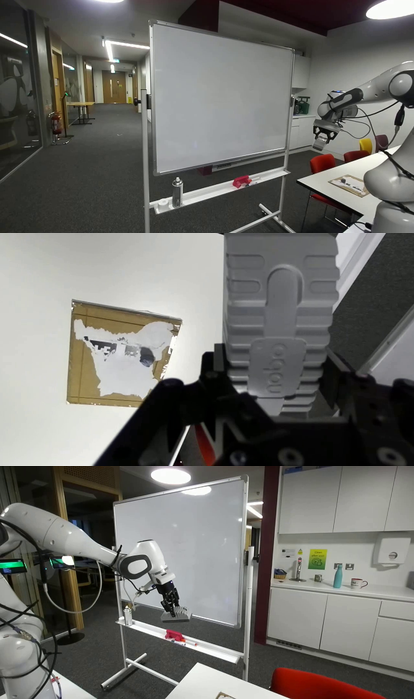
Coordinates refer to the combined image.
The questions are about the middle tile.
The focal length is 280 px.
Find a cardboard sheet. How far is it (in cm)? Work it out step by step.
Pixel: (82, 370)
Endpoints: (69, 351), (170, 357)
Span in the image = √((170 − 69)² + (357 − 351)²) = 101 px
Physical span ≈ 19.7 cm
Distance = focal length × physical span ÷ span in the image = 280 × 19.7 ÷ 101 = 54.6 cm
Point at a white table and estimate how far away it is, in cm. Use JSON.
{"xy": [36, 267], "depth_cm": 44.7}
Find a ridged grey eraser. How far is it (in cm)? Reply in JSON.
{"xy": [282, 317], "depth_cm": 13.8}
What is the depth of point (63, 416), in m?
0.66
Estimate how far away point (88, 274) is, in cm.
46.9
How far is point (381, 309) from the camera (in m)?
1.58
